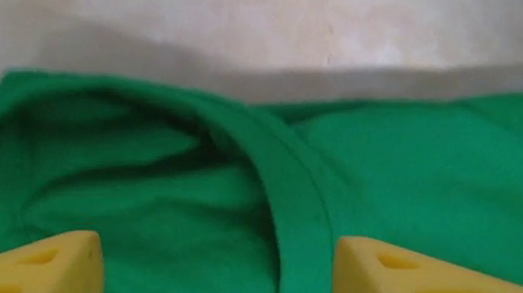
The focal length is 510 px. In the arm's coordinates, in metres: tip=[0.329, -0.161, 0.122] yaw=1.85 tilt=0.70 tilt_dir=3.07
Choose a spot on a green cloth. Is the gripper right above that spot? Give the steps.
Green cloth: pixel (218, 202)
Going straight down, the gripper lands at: (147, 220)
Gap right in the picture ≈ 0.025 m
Gap up in the picture ≈ 0.005 m
Picture right, in the arm's axes = (cos(yaw), sin(yaw)) = (cos(1.85), sin(1.85)) = (-0.276, 0.961)
Picture up, in the arm's axes = (-sin(yaw), cos(yaw)) = (-0.961, -0.276)
Move = gap right * picture right + gap up * picture up = 0.025 * (-0.276, 0.961) + 0.005 * (-0.961, -0.276) = (-0.012, 0.023) m
New position = tip + move = (0.329, -0.161) + (-0.012, 0.023) = (0.317, -0.138) m
Length of the move = sqrt((-0.012)^2 + 0.023^2) = 0.026 m
Lined up (within 0.02 m)? 0.026 >= 0.02, so no
